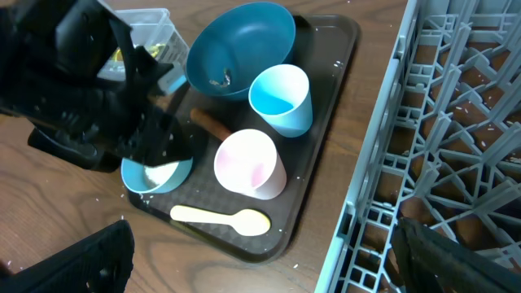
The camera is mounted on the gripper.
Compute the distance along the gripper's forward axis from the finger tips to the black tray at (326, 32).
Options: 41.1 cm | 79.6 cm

41.1 cm

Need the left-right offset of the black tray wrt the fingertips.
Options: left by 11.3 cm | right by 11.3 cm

right by 11.3 cm

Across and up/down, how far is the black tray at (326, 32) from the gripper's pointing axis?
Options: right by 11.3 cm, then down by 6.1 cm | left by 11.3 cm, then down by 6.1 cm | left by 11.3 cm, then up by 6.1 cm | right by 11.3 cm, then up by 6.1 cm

right by 11.3 cm, then up by 6.1 cm

